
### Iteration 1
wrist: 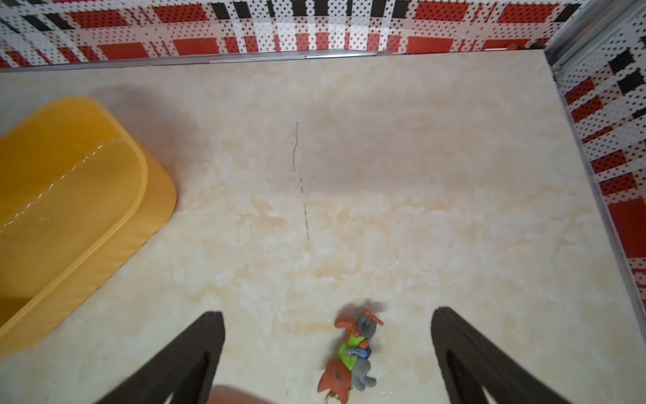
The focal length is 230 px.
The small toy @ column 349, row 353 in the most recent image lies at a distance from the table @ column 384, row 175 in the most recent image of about 189 mm.
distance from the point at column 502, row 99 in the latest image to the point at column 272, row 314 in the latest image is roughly 405 mm

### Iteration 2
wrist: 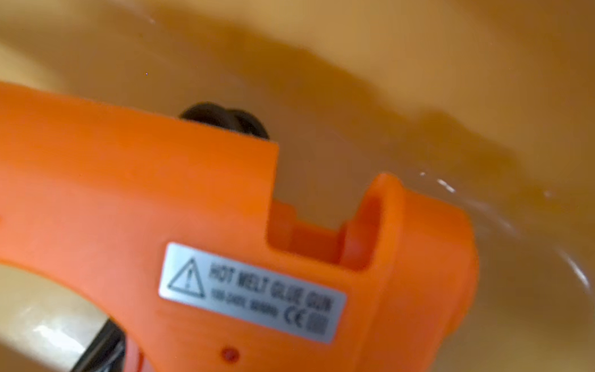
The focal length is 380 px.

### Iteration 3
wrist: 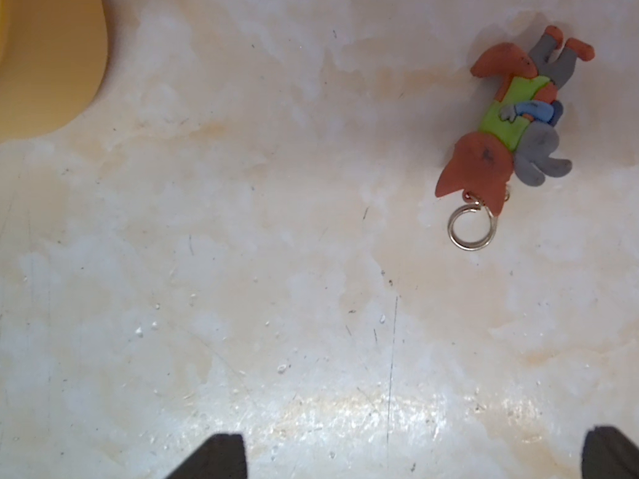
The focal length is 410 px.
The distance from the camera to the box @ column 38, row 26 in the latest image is 156 mm.

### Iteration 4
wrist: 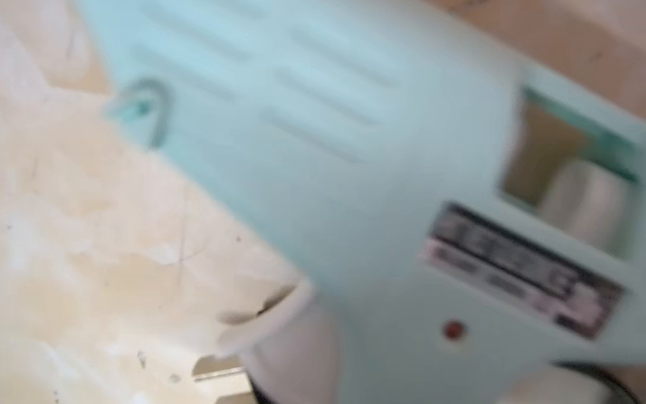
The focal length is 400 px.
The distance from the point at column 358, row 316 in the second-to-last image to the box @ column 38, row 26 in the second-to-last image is 155 mm.

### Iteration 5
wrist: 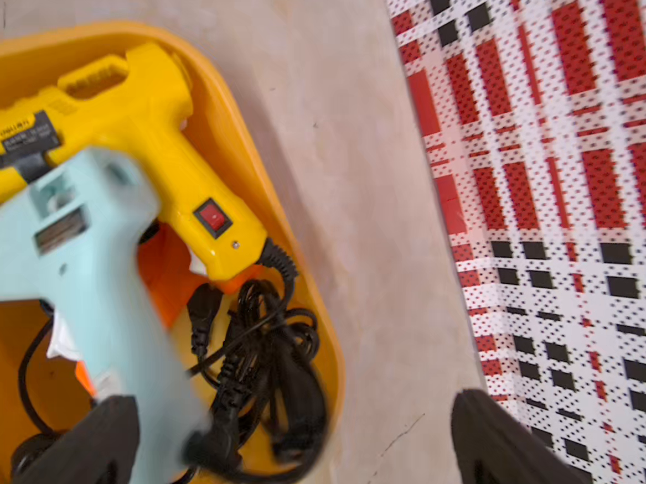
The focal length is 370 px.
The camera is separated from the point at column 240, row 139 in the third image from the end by 202 mm.
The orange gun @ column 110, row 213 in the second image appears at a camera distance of 55 mm.
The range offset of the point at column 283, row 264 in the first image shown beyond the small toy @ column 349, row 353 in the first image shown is 44 mm.
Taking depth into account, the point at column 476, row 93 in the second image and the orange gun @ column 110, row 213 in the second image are 91 mm apart.
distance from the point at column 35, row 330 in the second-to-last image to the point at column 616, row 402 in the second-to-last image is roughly 155 mm
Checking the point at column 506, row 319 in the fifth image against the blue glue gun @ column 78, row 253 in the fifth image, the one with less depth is the blue glue gun @ column 78, row 253 in the fifth image.
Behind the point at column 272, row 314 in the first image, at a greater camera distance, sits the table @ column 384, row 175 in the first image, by 43 mm.
